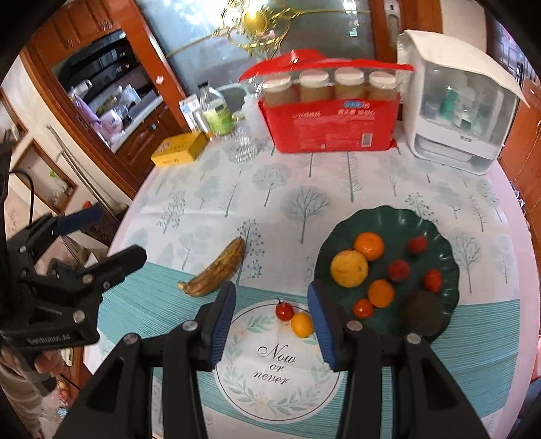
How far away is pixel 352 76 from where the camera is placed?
269mm

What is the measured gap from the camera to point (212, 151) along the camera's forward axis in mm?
566

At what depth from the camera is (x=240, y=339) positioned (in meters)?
0.293

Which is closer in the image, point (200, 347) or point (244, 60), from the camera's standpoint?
point (200, 347)

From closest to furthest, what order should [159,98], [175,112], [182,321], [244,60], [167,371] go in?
[167,371], [182,321], [244,60], [175,112], [159,98]

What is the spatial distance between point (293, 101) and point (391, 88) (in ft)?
0.629

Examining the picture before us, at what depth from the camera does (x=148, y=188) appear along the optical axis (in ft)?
1.879

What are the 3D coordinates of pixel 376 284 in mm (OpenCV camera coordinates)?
(142, 71, 249)

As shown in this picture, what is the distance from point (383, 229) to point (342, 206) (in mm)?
91

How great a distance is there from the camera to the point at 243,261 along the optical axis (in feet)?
1.187

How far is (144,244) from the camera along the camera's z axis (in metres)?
0.453

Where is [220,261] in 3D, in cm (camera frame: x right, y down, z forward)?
(-8.5, 4.8, 33.6)

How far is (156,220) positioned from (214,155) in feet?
0.810

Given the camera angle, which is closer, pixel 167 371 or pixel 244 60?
pixel 167 371

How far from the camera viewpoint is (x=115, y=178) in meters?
1.029

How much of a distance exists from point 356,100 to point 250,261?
356mm

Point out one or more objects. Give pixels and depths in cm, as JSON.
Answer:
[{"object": "dark avocado", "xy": [422, 311], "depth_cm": 19.6}, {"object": "dark green plate", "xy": [399, 236], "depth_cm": 29.7}, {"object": "brown overripe banana", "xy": [219, 268], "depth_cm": 33.1}, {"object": "yellow fruit", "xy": [349, 268], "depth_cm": 25.4}, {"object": "small orange fruit", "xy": [302, 325], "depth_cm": 26.0}, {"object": "red cherry tomato", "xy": [284, 311], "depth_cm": 28.1}]

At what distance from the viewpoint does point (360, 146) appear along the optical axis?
40.6 centimetres
